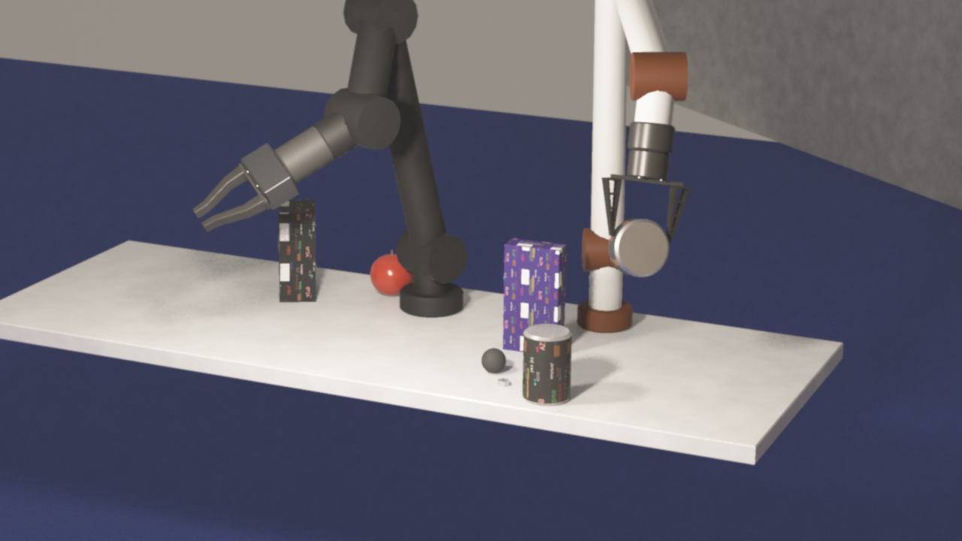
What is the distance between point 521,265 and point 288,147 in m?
0.423

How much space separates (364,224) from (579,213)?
71.3 cm

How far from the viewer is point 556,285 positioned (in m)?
3.462

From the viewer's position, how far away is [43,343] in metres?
3.600

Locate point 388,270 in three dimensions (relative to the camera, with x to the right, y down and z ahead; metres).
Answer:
(-0.161, 0.001, 3.758)

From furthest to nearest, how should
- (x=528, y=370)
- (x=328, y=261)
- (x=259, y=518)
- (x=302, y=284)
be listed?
(x=328, y=261) → (x=259, y=518) → (x=302, y=284) → (x=528, y=370)

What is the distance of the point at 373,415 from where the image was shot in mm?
5220

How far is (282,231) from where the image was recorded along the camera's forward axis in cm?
371.3

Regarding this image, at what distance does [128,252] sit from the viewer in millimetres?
4032

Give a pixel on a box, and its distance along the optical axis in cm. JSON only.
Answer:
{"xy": [532, 288], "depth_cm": 347.9}

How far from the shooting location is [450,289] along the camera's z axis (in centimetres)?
372.0

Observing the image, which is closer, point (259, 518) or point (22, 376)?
point (259, 518)

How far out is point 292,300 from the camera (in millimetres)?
3752

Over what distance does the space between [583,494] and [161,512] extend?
3.043ft

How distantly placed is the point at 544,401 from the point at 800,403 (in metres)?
0.409

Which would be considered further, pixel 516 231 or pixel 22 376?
pixel 516 231

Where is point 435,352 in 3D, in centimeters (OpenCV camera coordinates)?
(-7.4, 13.3, 351.1)

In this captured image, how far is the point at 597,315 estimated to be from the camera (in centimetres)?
360.5
